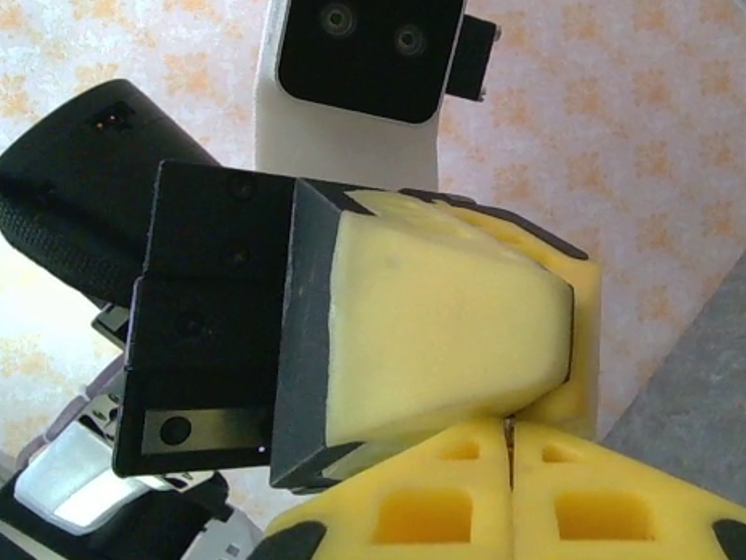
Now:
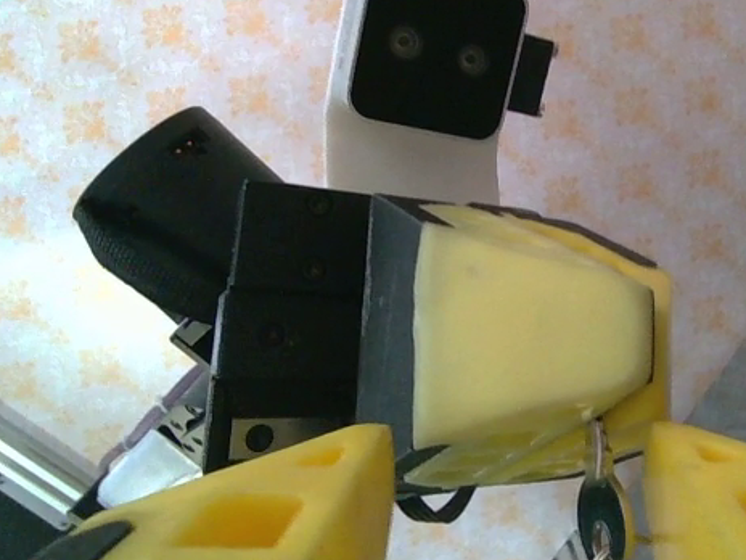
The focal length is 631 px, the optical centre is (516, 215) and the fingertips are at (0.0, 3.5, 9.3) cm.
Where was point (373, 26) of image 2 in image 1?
[303, 1]
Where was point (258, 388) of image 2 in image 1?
[174, 379]
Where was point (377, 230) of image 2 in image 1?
[299, 217]
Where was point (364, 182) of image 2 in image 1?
[294, 165]
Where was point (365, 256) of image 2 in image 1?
[288, 243]
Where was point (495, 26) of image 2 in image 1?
[434, 6]
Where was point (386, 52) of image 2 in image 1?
[317, 29]
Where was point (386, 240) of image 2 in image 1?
[307, 227]
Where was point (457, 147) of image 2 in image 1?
[393, 131]
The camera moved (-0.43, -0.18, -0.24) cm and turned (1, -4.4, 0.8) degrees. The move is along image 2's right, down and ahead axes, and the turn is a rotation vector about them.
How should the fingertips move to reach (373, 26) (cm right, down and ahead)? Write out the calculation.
In image 1: (303, 1)
Lens distortion: too large to triangulate
Estimated depth: about 14.9 cm
Right of the camera = (x - centre x) * depth / focal length = (373 - 516) * 14.9 / 631 = -3.4 cm
Down from the camera = (y - centre y) * depth / focal length = (26 - 215) * 14.9 / 631 = -4.5 cm
Offset = (right, down, depth) - fingertips = (-3.4, -4.5, 14.9) - (0.0, 3.5, 9.3) = (-3.4, -8.0, 5.6) cm
Between the fingers? no
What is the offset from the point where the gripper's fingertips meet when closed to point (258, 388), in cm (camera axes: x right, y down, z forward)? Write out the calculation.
In image 1: (174, 379)
Lens distortion: small
Without the rotation = (174, 379) rotated by (-1, 4.4, -0.8) degrees = (235, 389)
Disparity in x = 235 - 258 = -23 px
Pixels from centre = 235 - 516 = -281 px
Depth = (focal length * move right - pixels from centre * move ahead) / disparity = (631 * (-0.43) - (-281) * (-0.24)) / (-23) = (-271.33 - 67.44) / (-23) = -338.77 / (-23) = 14.7 cm
Right of the camera = (x - centre x) * depth / focal length = (258 - 516) * 14.7 / 631 = -6.0 cm
Down from the camera = (y - centre y) * depth / focal length = (388 - 215) * 14.7 / 631 = 4.0 cm
Offset = (right, down, depth) - fingertips = (-6.0, 4.0, 14.7) - (0.0, 3.5, 9.3) = (-6.0, 0.5, 5.4) cm
Between the fingers? no
